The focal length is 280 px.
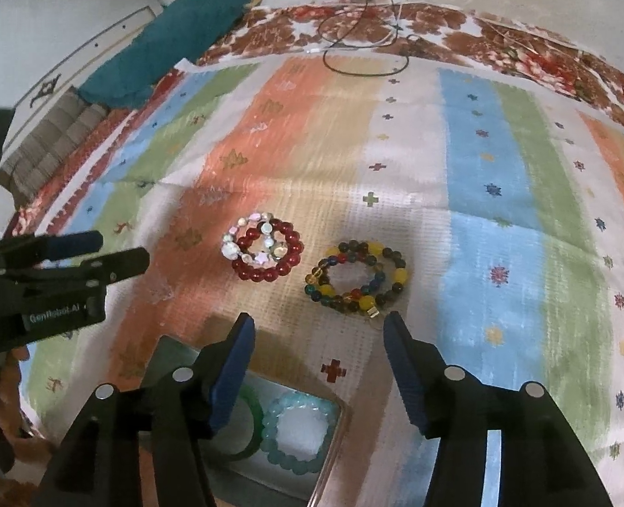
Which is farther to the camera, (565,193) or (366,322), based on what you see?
(565,193)

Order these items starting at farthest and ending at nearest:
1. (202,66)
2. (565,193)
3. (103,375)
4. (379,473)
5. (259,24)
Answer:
(259,24), (202,66), (565,193), (103,375), (379,473)

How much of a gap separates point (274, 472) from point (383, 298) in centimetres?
17.6

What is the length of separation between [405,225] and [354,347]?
5.12 inches

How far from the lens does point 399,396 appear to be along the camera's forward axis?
19.3 centimetres

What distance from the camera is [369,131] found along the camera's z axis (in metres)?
0.361

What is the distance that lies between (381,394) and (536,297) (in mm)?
180

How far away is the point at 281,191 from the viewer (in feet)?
1.069

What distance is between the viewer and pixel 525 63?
1.438 ft

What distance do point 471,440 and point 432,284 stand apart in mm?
204

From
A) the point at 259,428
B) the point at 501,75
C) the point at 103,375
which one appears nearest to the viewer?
the point at 259,428

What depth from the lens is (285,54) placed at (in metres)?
0.554

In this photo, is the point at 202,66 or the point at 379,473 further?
the point at 202,66

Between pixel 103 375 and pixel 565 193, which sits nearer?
pixel 103 375

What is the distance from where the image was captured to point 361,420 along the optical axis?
0.638 feet

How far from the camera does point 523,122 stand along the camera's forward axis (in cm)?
34.5

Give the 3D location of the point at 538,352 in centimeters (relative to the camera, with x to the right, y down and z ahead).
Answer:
(20.9, 9.3, 18.9)

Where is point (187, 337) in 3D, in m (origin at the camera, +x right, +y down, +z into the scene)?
(-0.120, 0.081, 0.247)

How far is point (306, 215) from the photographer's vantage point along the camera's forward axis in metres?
0.304

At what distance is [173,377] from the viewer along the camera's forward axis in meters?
0.076

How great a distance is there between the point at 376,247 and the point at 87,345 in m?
0.356

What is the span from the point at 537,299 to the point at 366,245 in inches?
7.38

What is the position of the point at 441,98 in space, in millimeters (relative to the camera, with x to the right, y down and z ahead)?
(214, -261, 389)
